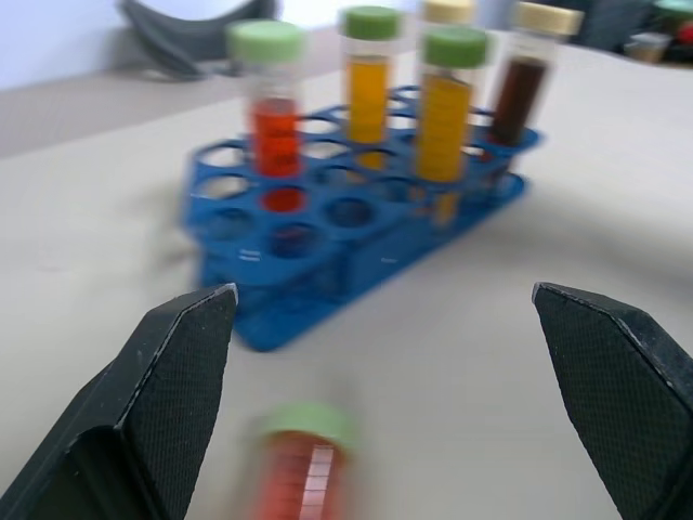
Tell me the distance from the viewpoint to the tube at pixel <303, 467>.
Approximately 14.2 cm.
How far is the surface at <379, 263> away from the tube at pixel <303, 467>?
Approximately 12.5 cm.
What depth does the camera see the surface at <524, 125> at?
Approximately 27.9 cm.
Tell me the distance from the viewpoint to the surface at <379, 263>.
Approximately 24.2 cm.
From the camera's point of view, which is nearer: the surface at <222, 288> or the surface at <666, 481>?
The surface at <666, 481>.
